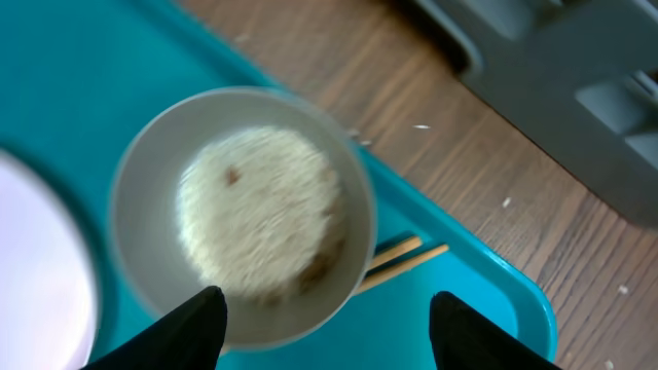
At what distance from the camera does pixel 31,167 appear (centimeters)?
approximately 19.1 cm

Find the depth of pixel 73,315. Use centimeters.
approximately 19.9 cm

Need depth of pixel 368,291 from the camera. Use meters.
approximately 0.204 m

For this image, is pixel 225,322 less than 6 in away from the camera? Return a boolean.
true

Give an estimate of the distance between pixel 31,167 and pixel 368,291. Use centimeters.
approximately 21.0 cm

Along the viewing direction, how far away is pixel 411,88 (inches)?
approximately 7.7 in

